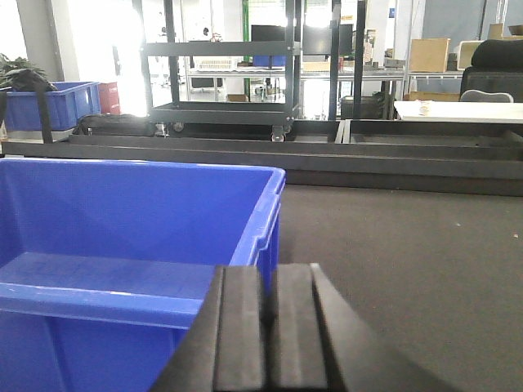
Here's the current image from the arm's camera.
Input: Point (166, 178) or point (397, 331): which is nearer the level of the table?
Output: Of point (166, 178) and point (397, 331), point (397, 331) is lower.
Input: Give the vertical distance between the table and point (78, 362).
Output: Relative to the table, the height of point (78, 362) is 0.096 meters.
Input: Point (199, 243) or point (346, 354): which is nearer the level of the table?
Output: Of point (199, 243) and point (346, 354), point (199, 243) is lower.
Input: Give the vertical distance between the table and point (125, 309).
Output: Relative to the table, the height of point (125, 309) is 0.169 meters.
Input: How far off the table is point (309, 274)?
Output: Point (309, 274) is 0.292 meters above the table.
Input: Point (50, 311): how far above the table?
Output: Measured up from the table, point (50, 311) is at 0.154 meters.
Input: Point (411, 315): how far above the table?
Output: Point (411, 315) is 0.000 meters above the table.
